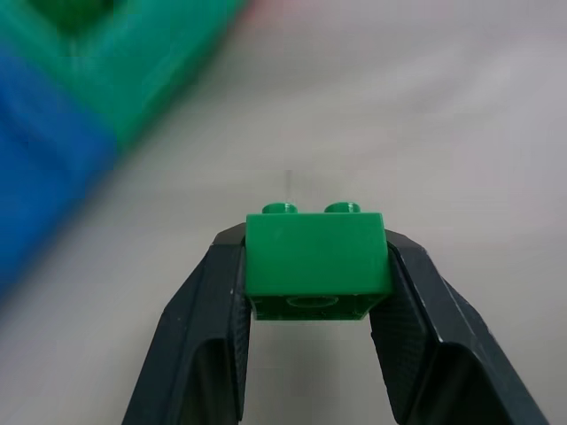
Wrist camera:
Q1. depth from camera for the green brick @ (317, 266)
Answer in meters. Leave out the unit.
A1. 0.076

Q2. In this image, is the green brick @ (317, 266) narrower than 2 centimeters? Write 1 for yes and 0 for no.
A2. 0

